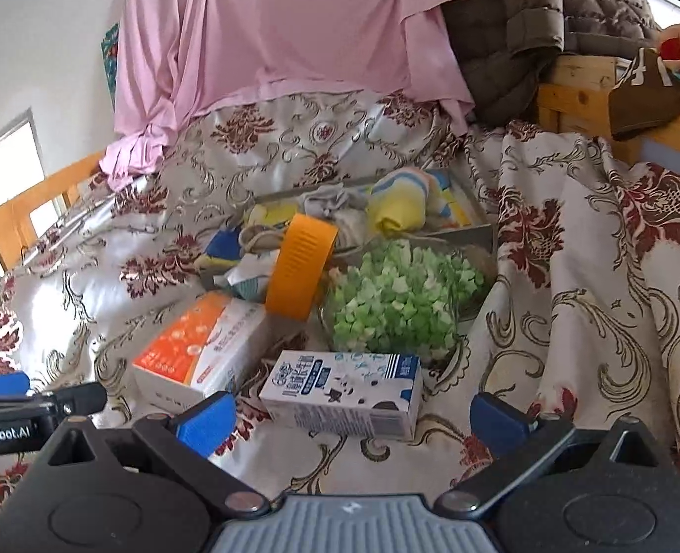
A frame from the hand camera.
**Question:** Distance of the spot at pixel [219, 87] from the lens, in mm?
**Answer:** 1005 millimetres

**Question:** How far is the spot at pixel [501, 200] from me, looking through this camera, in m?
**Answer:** 0.423 metres

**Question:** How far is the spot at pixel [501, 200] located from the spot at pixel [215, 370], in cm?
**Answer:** 37.6 centimetres

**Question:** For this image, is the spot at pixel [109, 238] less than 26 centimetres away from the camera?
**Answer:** no

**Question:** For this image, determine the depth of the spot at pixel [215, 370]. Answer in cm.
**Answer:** 26.6 centimetres

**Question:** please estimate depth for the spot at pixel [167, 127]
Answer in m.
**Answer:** 0.953 metres

